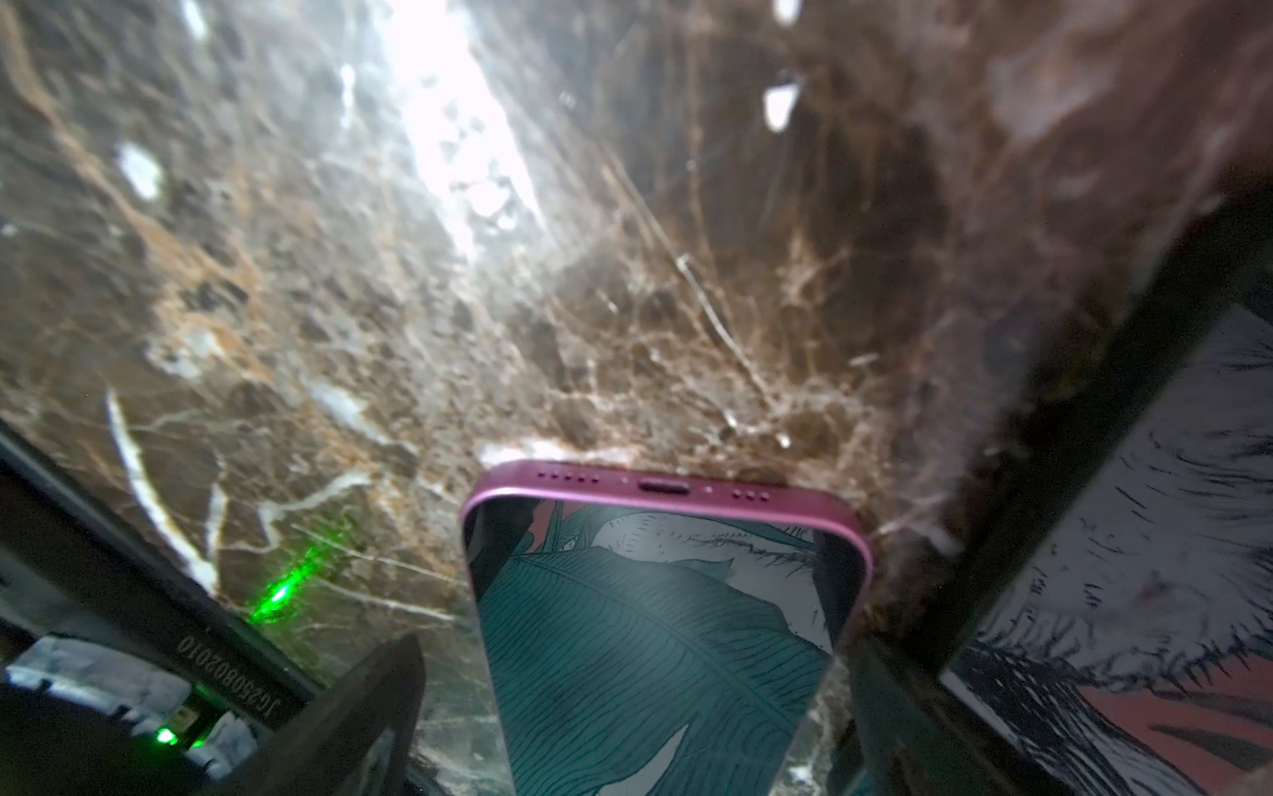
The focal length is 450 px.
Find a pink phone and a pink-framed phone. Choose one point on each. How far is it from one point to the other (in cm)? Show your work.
Pink phone: pixel (669, 595), depth ≈ 9.0 cm
Pink-framed phone: pixel (514, 479), depth ≈ 7.7 cm
Difference across the image ≈ 3.6 cm
Depth difference = 9.0 - 7.7 = 1.3 cm
Distance = √(difference across the image² + depth difference²) = √(3.6² + 1.3²) = 3.8 cm
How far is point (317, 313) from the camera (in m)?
0.067
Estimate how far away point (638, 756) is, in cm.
12.7
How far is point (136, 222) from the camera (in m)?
0.063
